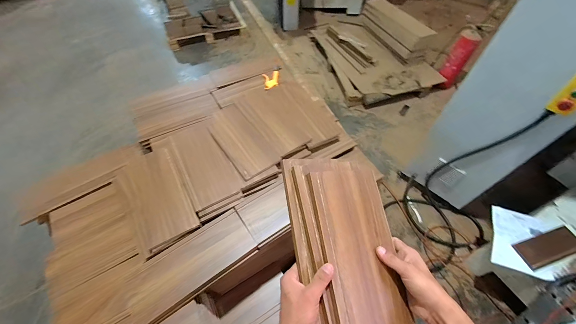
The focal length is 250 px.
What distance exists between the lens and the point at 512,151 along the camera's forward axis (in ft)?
4.104

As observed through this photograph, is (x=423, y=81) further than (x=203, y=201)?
Yes

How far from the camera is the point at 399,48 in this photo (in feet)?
7.308

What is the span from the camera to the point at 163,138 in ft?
3.097

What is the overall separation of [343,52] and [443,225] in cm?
170.3

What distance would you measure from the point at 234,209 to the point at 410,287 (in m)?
0.537

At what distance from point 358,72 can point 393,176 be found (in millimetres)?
1027

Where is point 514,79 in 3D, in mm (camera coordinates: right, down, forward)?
(983, -357, 1072)

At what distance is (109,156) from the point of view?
0.969 meters

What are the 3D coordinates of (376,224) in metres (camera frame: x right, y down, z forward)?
(0.161, 0.114, 0.450)

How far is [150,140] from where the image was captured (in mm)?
964

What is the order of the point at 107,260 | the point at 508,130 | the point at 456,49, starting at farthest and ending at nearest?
the point at 456,49 → the point at 508,130 → the point at 107,260

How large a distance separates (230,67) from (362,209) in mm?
2139

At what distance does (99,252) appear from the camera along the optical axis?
722 mm

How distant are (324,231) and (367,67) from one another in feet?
6.997

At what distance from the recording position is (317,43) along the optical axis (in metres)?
2.494

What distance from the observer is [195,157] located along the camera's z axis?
864 mm

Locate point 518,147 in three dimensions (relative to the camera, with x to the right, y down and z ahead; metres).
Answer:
(1.142, -0.071, 1.225)

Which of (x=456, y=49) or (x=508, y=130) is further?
(x=456, y=49)

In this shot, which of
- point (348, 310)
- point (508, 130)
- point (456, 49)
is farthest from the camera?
point (456, 49)

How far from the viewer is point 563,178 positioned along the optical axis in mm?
1331

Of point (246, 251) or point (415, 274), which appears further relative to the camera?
point (246, 251)

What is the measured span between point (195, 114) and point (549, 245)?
1.646 metres
